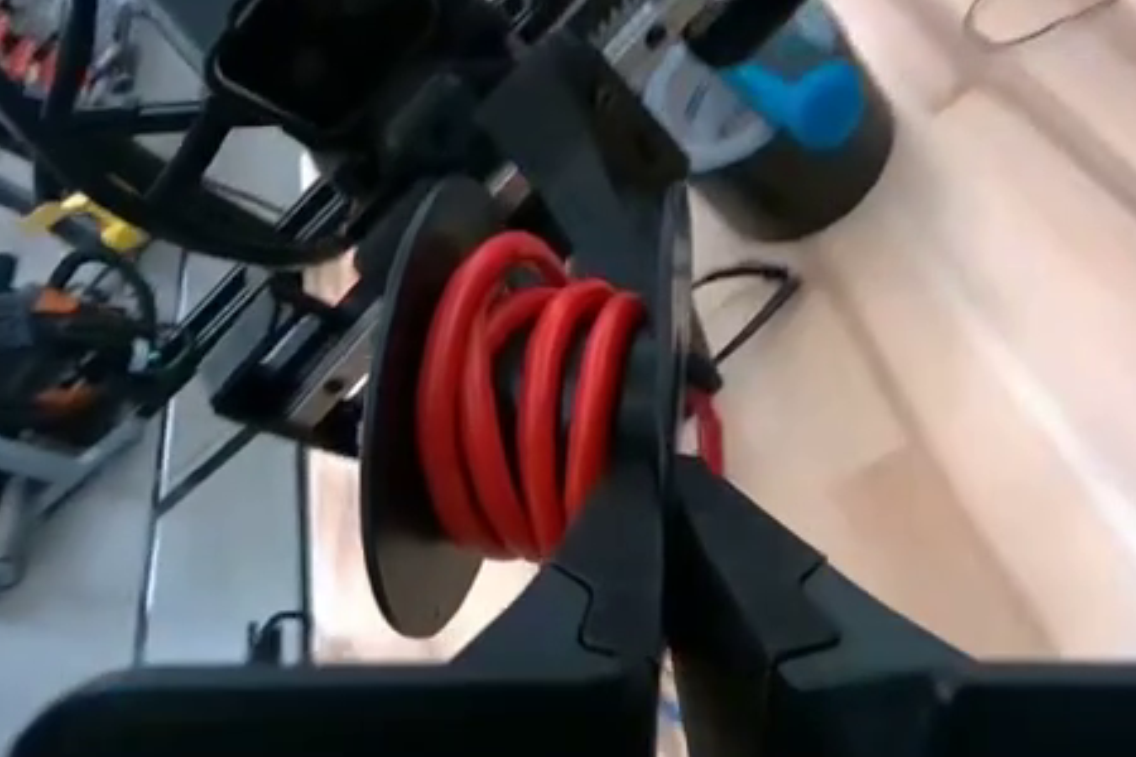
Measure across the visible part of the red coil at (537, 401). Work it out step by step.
Real span ≈ 2.7 cm
Opposite edges: (422, 373), (613, 420)
Span in the image = √((613 - 422)² + (420 - 373)²) = 197 px
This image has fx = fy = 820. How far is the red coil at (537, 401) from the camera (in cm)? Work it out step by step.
Depth = focal length × real span / span in the image = 820 × 2.7 / 197 = 11.2 cm
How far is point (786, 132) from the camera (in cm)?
35.7
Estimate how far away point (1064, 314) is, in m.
0.322
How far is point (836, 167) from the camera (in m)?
0.383
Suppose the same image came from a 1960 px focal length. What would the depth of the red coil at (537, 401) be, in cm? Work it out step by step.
Depth = focal length × real span / span in the image = 1960 × 2.7 / 197 = 26.9 cm
